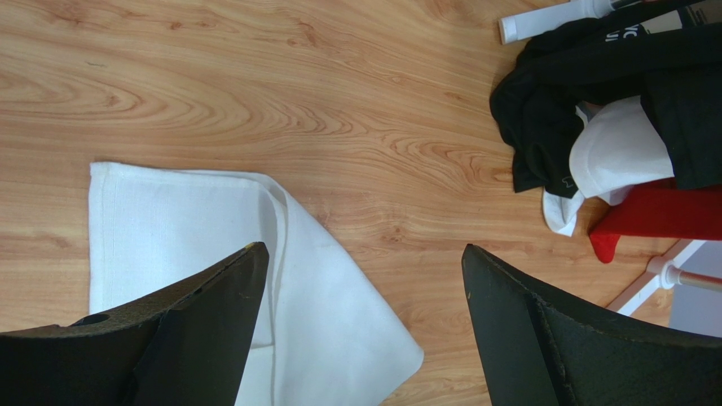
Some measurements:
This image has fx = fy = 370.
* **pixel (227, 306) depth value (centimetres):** 10.7
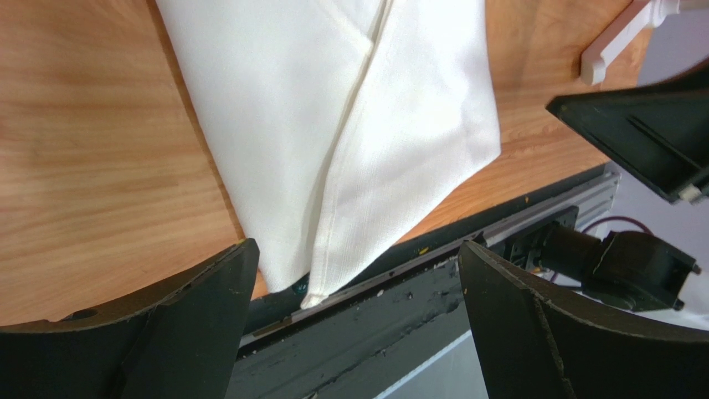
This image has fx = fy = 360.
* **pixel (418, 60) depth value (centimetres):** 24.0
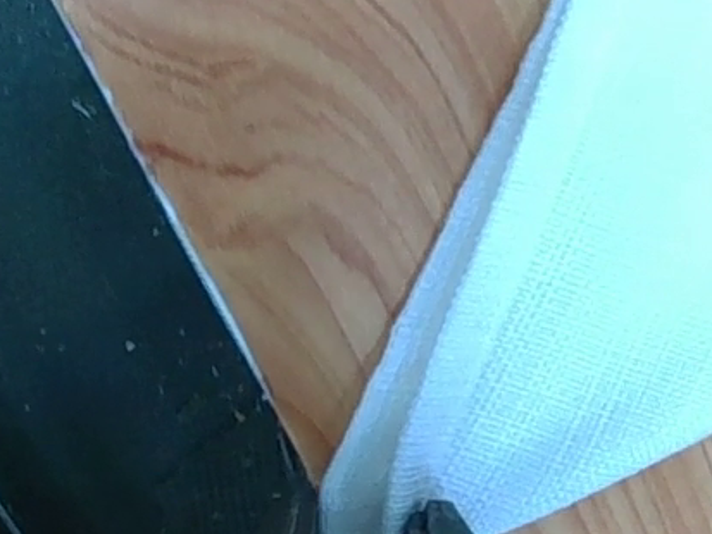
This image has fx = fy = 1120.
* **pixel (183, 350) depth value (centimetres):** 15.4
